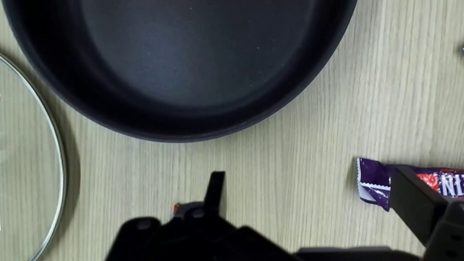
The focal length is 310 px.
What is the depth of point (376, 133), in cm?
28.3
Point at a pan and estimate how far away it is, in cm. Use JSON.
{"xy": [174, 69], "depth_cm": 28.9}
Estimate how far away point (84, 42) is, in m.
0.29
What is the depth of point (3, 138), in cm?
31.4
